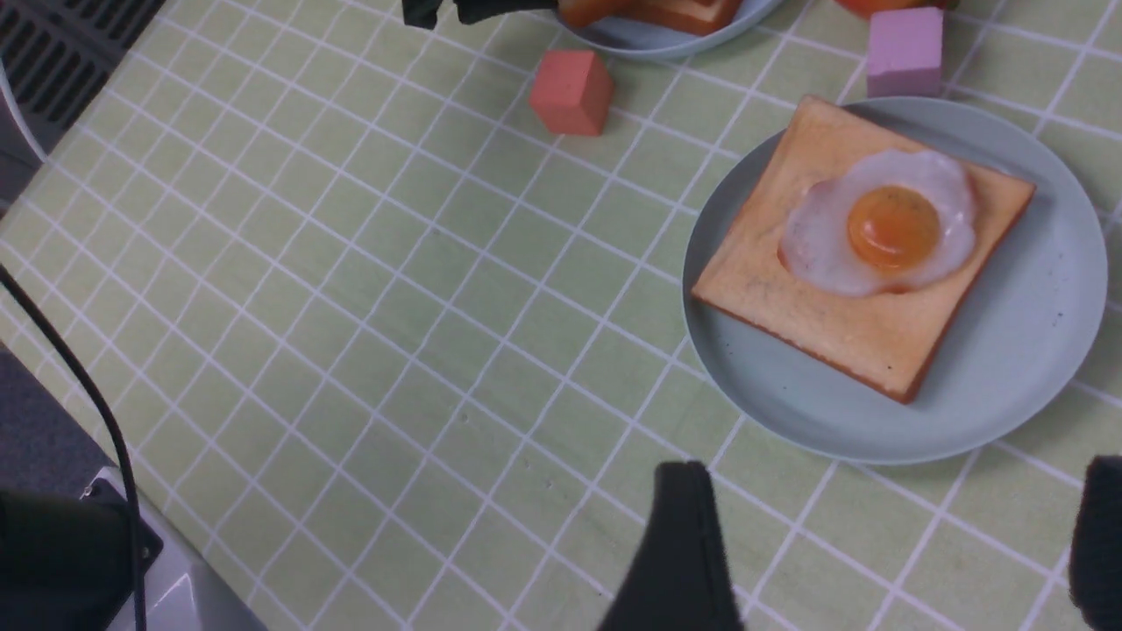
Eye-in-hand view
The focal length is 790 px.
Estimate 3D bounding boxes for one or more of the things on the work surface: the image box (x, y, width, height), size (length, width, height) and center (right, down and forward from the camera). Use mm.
- gray plate: [683, 97, 424, 367]; [182, 177, 18]; [153, -18, 384] mm
- pink block: [867, 7, 76, 90]; [37, 32, 36]; [176, -127, 406] mm
- red block: [529, 51, 85, 85]; [37, 37, 35]; [9, -132, 488] mm

